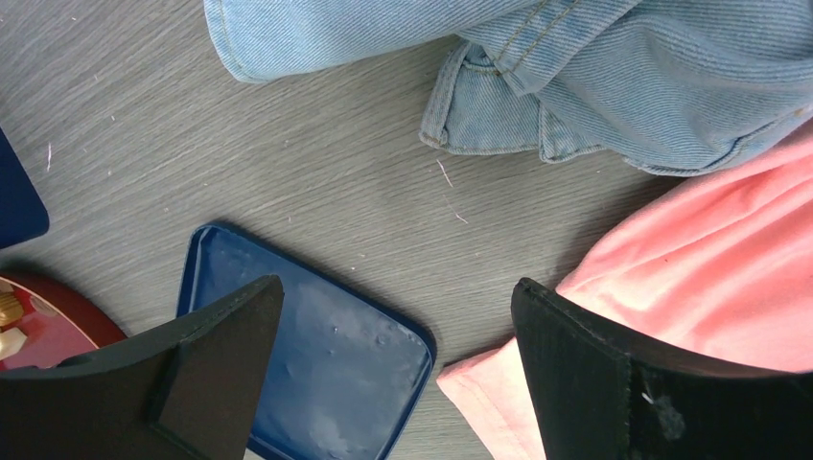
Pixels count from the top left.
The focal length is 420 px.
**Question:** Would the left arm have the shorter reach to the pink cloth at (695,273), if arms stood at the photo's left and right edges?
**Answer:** no

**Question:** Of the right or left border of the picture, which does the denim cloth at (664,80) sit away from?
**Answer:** left

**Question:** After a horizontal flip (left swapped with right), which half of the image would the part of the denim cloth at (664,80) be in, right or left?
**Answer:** left

